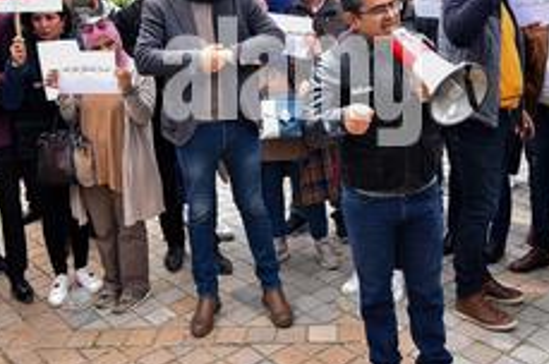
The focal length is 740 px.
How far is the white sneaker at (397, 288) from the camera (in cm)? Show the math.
Edge pixels: (397, 269), (399, 301)
Actual size across the view: about 20.1 cm
Apparent size = sqrt((399 - 397)^2 + (301 - 269)^2) = 32 px
Distance = focal length * actual size / apparent size = 740 * 20.1 / 32 = 464.8 cm
